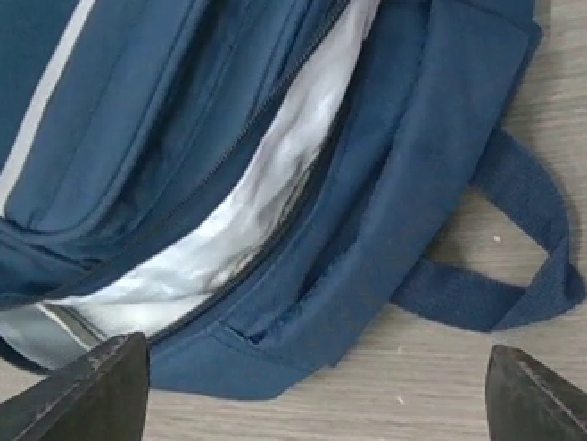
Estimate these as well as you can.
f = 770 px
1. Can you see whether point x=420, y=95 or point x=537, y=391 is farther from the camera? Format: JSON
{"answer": "point x=420, y=95"}
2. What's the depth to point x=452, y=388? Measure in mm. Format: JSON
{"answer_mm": 313}
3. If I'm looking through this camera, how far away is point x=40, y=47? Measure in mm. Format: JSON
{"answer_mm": 319}
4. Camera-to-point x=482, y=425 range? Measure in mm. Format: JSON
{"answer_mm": 304}
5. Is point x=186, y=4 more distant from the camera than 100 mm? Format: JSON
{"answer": true}
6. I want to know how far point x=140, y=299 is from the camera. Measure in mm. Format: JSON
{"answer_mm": 305}
